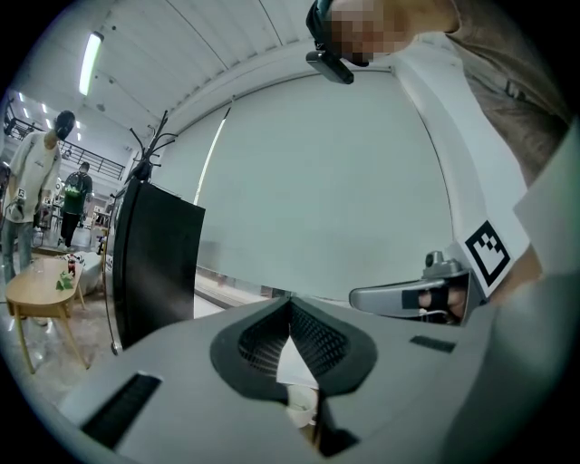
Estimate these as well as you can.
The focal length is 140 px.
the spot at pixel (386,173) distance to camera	59.7 cm
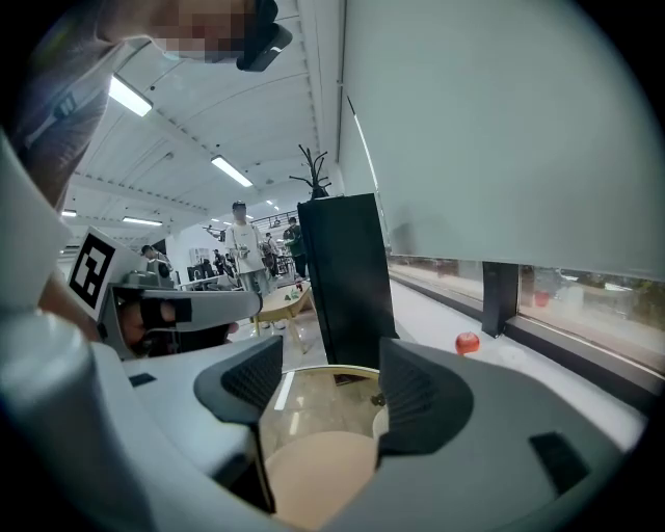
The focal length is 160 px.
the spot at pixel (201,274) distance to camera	418.0 cm
